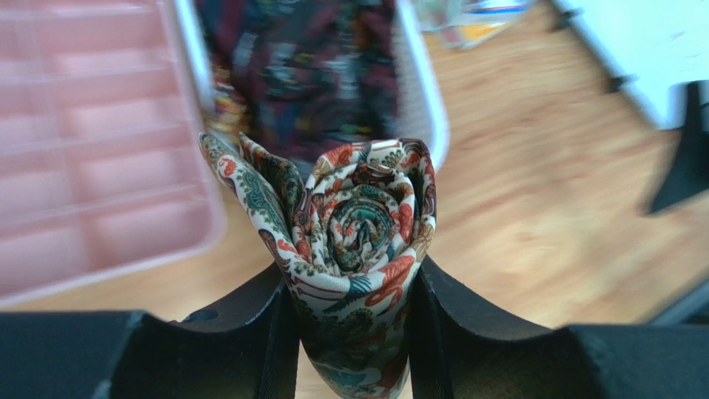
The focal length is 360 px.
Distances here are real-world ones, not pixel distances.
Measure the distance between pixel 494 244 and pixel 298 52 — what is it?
371 millimetres

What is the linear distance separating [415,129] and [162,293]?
0.328 meters

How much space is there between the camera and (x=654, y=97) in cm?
67.6

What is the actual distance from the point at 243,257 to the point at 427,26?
16.53 inches

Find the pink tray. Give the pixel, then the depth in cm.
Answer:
(83, 166), 36.3 cm

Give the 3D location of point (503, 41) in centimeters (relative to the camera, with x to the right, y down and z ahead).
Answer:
(24.1, -27.2, 59.9)

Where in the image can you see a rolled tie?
[359,220]

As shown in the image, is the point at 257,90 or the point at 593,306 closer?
the point at 257,90

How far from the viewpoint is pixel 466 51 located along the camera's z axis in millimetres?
569

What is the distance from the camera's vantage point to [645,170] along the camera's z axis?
66.6 cm

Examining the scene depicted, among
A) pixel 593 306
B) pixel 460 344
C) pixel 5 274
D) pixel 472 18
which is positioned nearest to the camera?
pixel 460 344

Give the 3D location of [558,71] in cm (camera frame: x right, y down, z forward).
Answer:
(35.4, -23.4, 63.4)

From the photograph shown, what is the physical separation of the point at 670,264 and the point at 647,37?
1.355ft

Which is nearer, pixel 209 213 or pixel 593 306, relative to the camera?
pixel 209 213

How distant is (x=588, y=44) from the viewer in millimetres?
675

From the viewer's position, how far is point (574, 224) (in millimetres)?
582

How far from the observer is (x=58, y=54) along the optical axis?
1.200 feet

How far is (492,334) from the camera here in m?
0.062

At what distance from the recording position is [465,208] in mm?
516
